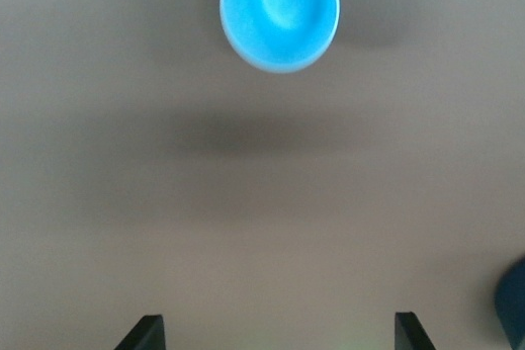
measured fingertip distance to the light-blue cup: 10.1 inches.
